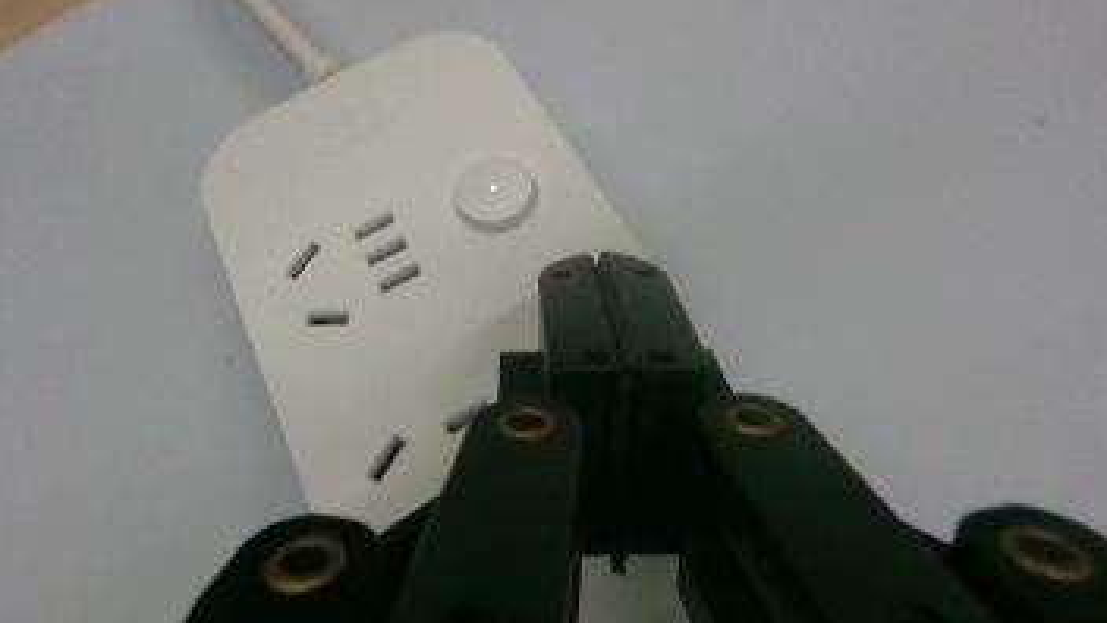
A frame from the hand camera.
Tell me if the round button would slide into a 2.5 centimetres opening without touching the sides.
yep

